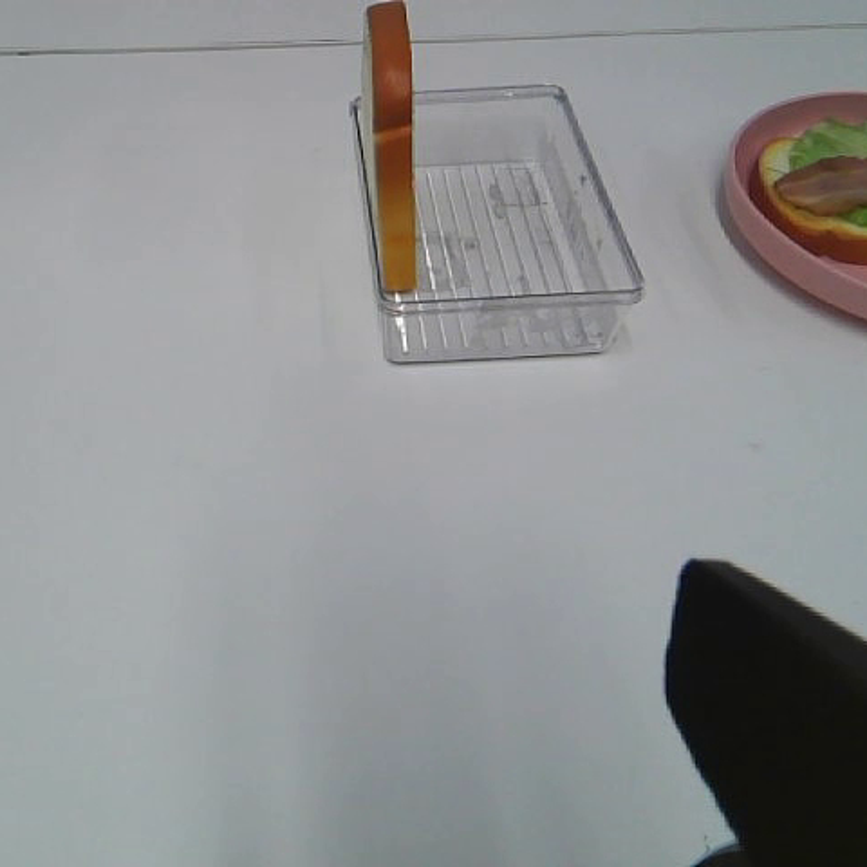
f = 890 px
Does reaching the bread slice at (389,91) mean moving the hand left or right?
To reach the bread slice at (389,91), the hand has to go right.
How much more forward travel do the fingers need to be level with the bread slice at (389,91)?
Along the tool axis, the bread slice at (389,91) sits beyond the tool tip by 35.7 centimeters.
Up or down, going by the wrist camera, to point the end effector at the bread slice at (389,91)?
To line up on the bread slice at (389,91), the camera view shows the gripper should go up.
